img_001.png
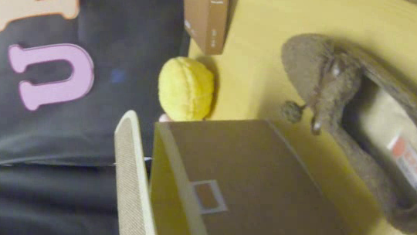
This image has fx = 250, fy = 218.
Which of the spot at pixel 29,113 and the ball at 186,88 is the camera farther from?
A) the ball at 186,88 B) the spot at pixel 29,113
B
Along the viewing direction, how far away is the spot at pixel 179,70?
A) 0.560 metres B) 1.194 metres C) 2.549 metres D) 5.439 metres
A
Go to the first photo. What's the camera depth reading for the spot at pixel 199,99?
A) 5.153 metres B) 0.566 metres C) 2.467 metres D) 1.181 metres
B
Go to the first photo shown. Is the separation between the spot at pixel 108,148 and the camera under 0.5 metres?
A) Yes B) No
B
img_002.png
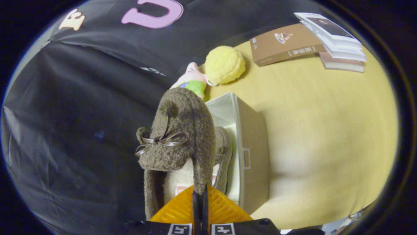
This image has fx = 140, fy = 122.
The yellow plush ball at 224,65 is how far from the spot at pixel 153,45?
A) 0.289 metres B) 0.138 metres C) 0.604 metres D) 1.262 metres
C
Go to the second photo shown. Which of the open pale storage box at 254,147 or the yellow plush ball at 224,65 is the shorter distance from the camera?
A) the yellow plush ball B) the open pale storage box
B
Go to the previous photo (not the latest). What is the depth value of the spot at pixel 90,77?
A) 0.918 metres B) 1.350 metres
A
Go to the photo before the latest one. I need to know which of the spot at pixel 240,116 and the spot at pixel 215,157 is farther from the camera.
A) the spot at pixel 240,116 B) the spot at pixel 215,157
A
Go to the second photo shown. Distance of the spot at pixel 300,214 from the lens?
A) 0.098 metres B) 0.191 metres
B
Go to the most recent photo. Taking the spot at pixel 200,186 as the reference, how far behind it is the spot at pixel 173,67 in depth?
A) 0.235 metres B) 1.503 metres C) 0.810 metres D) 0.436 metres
C
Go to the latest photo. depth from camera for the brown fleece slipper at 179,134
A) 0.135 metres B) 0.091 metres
A
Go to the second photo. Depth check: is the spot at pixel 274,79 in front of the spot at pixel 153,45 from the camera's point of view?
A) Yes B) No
A
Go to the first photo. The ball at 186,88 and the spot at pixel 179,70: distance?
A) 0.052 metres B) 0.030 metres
A
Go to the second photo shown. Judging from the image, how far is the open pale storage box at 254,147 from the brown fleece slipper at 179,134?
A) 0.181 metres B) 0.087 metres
A
